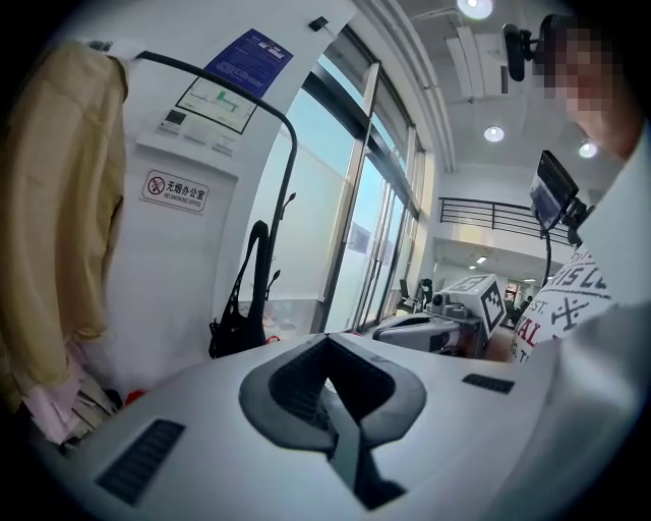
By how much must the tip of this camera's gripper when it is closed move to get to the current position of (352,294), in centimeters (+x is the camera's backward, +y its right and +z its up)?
(-188.3, 33.6, -40.5)

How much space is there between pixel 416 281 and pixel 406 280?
237mm

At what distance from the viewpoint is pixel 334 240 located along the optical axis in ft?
5.055

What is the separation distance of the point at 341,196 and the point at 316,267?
760mm

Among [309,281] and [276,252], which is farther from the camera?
[309,281]

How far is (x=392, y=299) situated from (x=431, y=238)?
2137mm

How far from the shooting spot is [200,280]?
528 millimetres

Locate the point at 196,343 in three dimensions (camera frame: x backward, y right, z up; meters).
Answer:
(-0.529, -0.596, -0.384)

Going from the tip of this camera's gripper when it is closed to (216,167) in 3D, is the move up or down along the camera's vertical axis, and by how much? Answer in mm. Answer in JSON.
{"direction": "up", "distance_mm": 409}

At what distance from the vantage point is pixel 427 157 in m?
3.301

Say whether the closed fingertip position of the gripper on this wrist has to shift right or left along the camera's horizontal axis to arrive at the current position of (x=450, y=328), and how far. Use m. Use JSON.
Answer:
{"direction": "right", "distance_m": 0.136}

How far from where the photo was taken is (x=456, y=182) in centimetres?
366.9

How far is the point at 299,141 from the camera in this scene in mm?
1065

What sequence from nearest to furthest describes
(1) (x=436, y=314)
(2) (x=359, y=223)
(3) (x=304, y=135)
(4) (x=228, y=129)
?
(1) (x=436, y=314) → (4) (x=228, y=129) → (3) (x=304, y=135) → (2) (x=359, y=223)

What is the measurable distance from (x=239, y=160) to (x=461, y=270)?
21.052 ft

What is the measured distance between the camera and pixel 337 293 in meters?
1.743

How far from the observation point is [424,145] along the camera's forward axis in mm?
3189

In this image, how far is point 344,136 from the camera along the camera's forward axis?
4.569ft

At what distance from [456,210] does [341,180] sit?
4.448 metres

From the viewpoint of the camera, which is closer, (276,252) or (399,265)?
(276,252)

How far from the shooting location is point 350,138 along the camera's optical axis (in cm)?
146.0

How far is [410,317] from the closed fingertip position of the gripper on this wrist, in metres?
0.130

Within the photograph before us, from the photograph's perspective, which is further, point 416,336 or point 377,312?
point 377,312

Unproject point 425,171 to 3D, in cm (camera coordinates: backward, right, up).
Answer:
(-331.9, 262.1, 235.0)

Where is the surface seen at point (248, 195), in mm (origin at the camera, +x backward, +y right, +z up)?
(-584, -331, 273)

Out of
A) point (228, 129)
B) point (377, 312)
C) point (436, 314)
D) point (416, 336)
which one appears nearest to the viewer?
point (416, 336)

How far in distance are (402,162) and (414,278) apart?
8.251 ft
